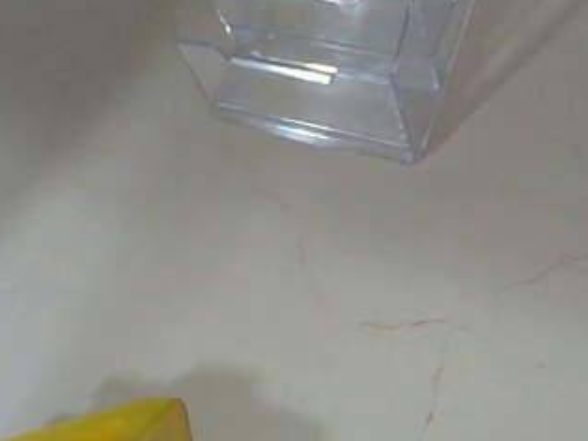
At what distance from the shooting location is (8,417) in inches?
13.91

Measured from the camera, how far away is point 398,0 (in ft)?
1.02

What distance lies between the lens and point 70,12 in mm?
404

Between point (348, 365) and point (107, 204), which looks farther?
point (107, 204)

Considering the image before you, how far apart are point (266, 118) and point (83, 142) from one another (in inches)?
3.98

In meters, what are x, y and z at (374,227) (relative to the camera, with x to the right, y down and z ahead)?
(0.033, 0.003, 0.295)

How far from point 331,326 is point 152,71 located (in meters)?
0.16

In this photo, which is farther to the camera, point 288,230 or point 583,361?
point 288,230

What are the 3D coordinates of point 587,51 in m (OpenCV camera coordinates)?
(0.115, -0.066, 0.272)

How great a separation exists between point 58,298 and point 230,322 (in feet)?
0.30

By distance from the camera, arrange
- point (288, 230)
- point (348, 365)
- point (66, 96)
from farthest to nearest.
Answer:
point (66, 96) → point (288, 230) → point (348, 365)

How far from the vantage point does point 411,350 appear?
276 mm

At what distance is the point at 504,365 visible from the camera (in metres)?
0.26

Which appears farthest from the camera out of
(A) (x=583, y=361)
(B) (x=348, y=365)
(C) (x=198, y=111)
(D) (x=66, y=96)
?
(D) (x=66, y=96)

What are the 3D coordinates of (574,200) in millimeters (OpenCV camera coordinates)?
(104, -7, 261)

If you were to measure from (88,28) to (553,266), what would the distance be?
0.27 meters

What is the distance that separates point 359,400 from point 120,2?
0.787 feet

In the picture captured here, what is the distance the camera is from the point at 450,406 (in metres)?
0.27

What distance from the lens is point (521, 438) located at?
251 mm

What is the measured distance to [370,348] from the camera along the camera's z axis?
0.28m

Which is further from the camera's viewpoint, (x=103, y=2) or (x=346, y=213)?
(x=103, y=2)

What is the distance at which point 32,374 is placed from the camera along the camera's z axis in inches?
13.90

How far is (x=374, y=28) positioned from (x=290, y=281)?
0.376ft
